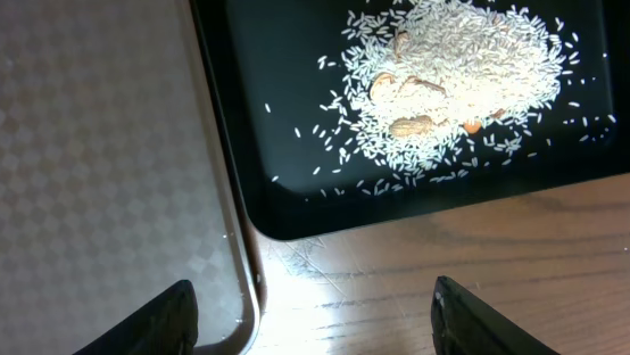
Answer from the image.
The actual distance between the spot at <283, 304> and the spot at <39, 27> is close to 27.3 centimeters.
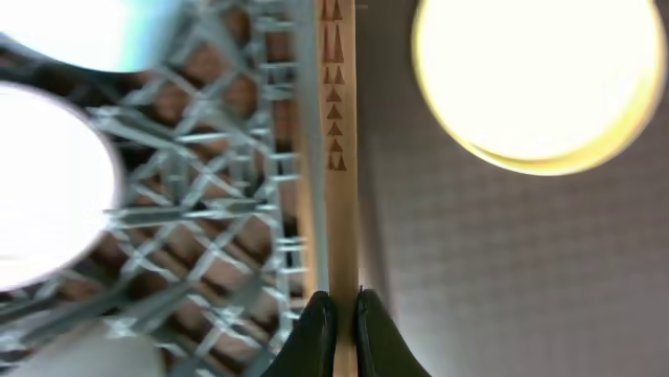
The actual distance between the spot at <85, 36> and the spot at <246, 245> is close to 15.7 centimeters.
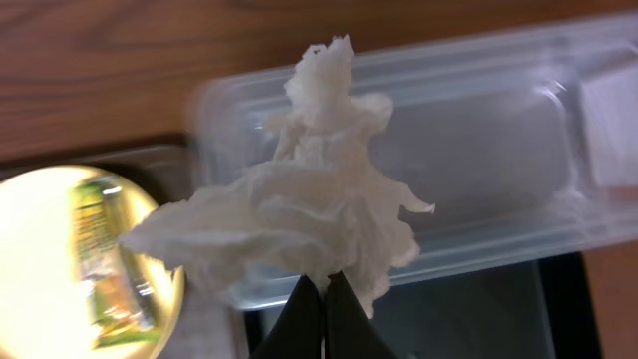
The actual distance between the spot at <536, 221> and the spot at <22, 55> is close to 48.7 centimeters.
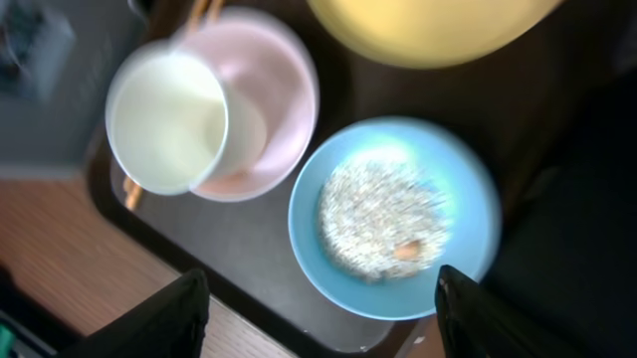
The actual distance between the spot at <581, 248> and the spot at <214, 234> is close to 27.0 centimeters.
